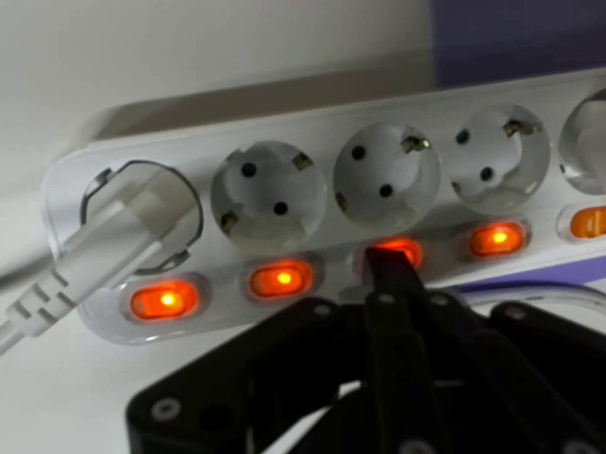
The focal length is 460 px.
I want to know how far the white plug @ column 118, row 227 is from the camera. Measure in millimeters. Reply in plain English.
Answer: The camera sees the white plug @ column 118, row 227 at a depth of 134mm.
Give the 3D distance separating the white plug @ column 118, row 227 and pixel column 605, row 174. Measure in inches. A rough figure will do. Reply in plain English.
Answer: The white plug @ column 118, row 227 and pixel column 605, row 174 are 6in apart.
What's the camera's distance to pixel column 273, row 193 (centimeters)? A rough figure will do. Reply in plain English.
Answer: Along the camera's viewing axis, pixel column 273, row 193 is 17cm out.
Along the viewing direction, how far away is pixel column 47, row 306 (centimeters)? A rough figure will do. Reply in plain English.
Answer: The z-distance from the camera to pixel column 47, row 306 is 13cm.
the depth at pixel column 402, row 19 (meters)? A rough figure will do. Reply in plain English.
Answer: Pixel column 402, row 19 is at a depth of 0.19m.
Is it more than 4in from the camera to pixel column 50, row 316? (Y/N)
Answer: Y
